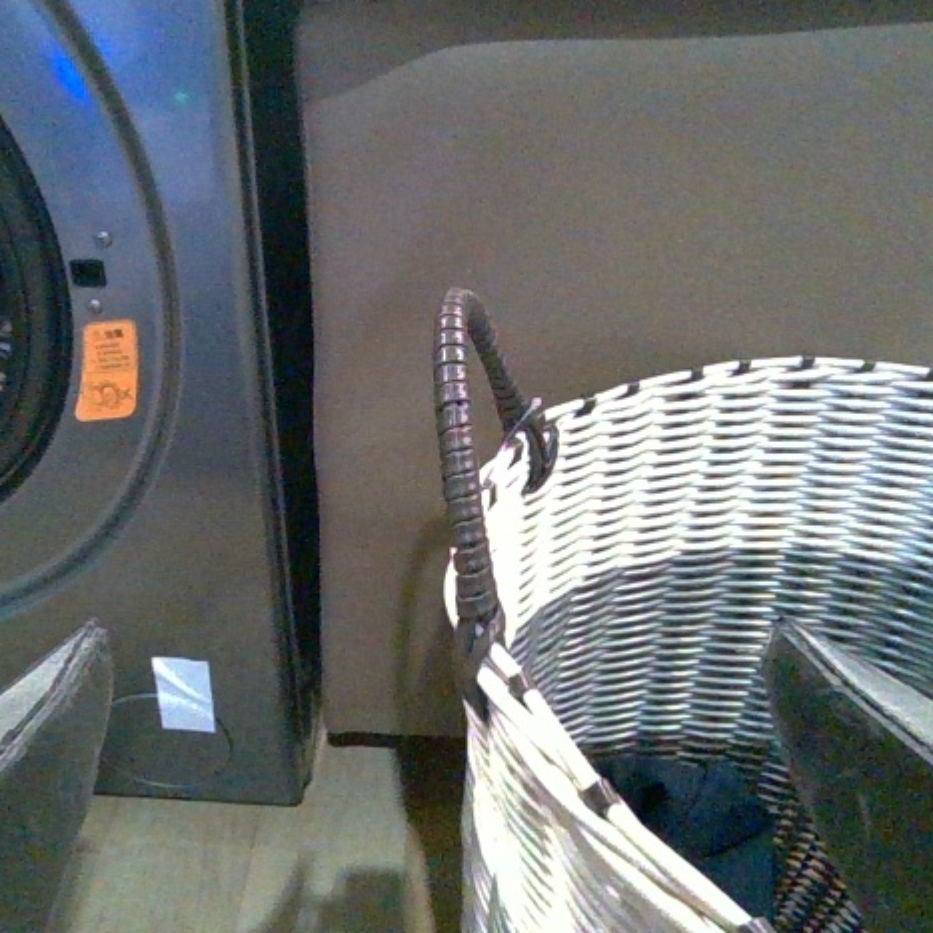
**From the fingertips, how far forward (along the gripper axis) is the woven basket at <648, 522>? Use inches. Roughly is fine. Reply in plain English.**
12 inches or so.

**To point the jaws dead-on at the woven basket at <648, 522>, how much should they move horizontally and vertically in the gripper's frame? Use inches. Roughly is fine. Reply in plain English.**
Shift 6 inches to the right and 7 inches down.

